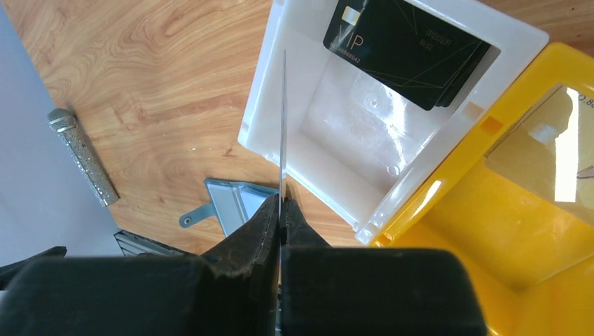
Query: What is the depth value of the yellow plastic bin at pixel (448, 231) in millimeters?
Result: Approx. 236mm
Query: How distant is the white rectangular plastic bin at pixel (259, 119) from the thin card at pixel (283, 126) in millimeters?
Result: Approx. 30mm
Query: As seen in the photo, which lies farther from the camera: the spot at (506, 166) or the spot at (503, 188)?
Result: The spot at (503, 188)
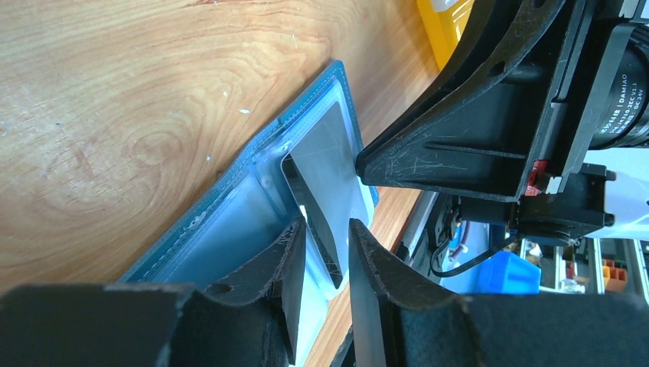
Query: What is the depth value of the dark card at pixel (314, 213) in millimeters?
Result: Approx. 152mm
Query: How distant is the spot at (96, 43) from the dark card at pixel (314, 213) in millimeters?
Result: Approx. 99mm
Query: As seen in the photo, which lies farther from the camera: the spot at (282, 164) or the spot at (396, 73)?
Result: The spot at (396, 73)
